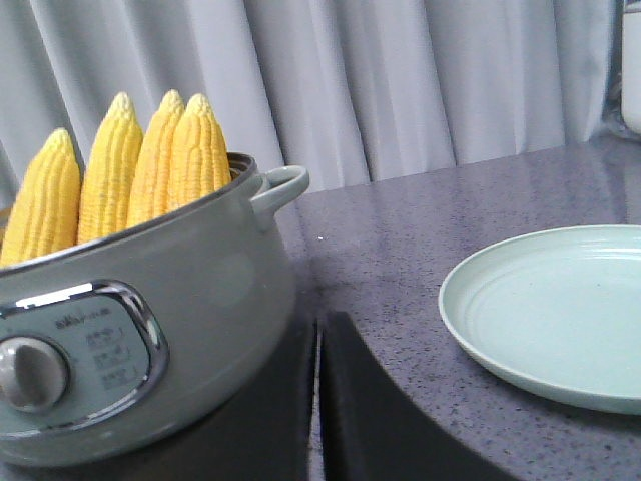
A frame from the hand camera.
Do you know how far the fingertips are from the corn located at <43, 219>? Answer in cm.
Approx. 33.6 centimeters.
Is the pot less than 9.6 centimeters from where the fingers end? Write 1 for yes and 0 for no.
0
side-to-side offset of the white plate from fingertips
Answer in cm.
15.3 centimeters right.
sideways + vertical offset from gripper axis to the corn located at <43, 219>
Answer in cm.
20.6 centimeters left, then 6.1 centimeters down.
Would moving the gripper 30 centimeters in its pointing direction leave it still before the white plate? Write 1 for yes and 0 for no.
0
